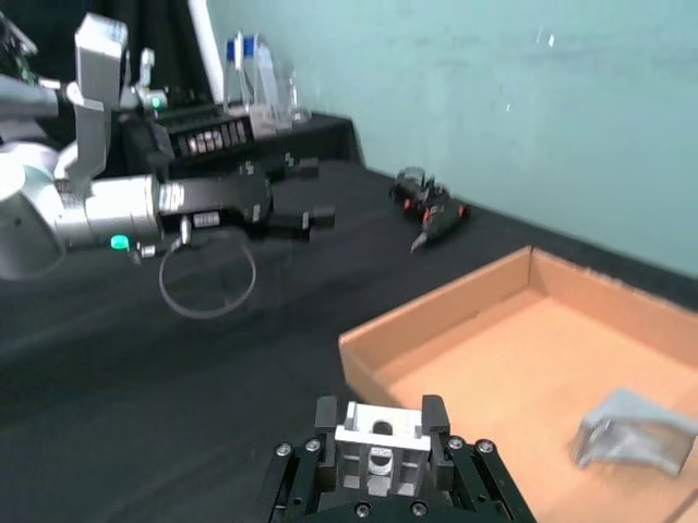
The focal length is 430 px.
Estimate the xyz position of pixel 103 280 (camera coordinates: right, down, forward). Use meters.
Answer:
(-0.299, 0.022, 0.521)

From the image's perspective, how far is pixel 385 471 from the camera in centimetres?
14.6

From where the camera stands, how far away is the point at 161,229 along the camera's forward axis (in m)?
0.37

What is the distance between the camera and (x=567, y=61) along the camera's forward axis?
703mm

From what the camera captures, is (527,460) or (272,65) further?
(272,65)

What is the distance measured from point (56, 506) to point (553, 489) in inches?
11.57

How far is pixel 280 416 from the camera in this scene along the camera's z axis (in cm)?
30.3

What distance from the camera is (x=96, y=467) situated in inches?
11.11

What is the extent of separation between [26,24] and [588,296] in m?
2.35

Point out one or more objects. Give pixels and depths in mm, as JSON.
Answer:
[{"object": "held angle iron", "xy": [381, 449], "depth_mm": 142}, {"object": "box", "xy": [447, 308], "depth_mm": 354}]

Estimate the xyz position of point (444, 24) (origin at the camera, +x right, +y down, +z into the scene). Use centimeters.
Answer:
(20.4, -50.5, 90.3)

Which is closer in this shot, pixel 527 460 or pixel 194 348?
pixel 527 460

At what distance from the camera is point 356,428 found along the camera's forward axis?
0.15m

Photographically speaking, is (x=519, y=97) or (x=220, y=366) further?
(x=519, y=97)

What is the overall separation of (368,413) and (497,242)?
1.265ft

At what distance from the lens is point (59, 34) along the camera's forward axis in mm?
1864

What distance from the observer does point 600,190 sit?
0.73 metres

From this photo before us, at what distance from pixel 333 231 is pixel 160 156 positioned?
2.557 ft
